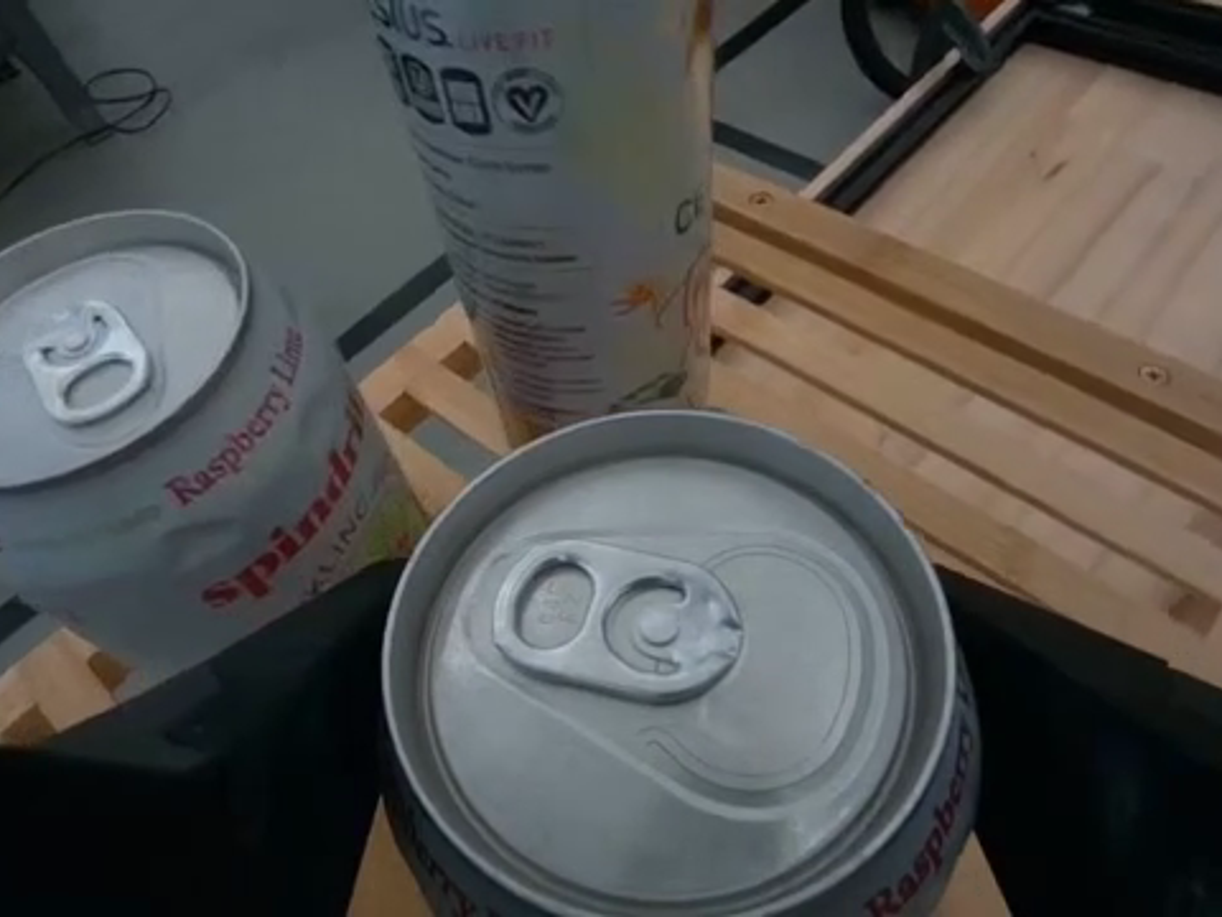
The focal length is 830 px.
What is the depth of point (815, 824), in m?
0.072
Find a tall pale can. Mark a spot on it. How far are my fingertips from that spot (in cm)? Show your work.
Where the fingertips would meet: at (679, 610), depth ≈ 11.0 cm
Tall pale can: at (546, 177), depth ≈ 13.3 cm
Ahead = object depth - fingertip depth = 13.3 - 11.0 = 2.3 cm
Right of the fingertips ≈ -1.9 cm
Down from the fingertips ≈ -6.6 cm
Distance = √(ahead² + right² + down²) = √(2.3² + (-1.9)² + (-6.6)²) = 7.2 cm
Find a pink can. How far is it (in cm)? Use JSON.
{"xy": [673, 666], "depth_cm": 8.1}
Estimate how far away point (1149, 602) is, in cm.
20.8
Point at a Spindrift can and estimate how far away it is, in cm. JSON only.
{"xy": [105, 436], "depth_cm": 11.1}
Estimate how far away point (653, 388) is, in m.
0.182
